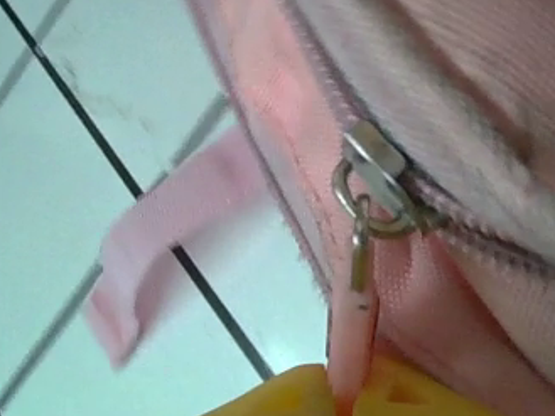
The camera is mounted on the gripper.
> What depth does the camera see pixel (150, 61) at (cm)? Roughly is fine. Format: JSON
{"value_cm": 23}
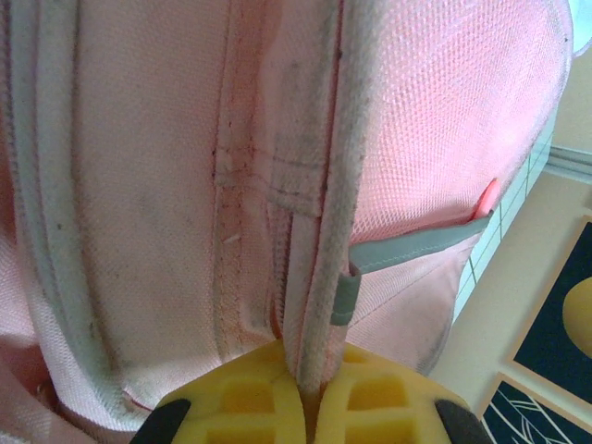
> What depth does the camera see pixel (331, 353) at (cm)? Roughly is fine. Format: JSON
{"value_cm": 7}
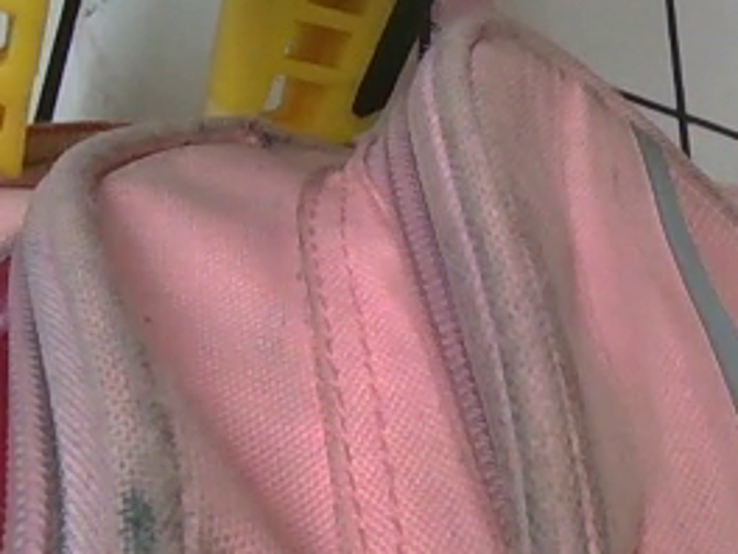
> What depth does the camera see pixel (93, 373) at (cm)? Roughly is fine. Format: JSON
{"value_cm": 11}
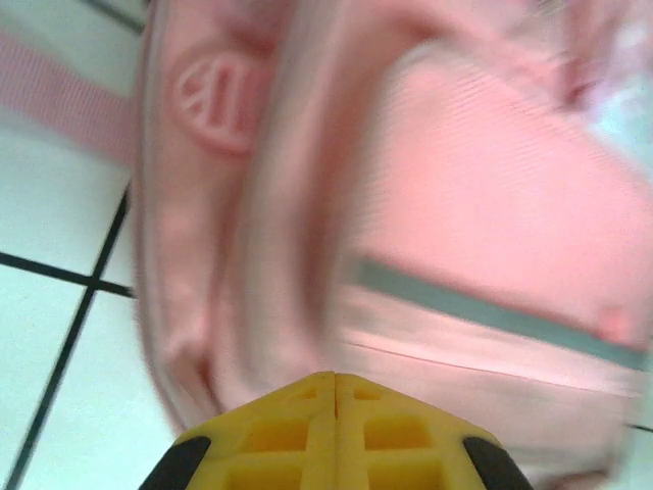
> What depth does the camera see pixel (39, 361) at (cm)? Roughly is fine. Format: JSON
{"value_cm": 14}
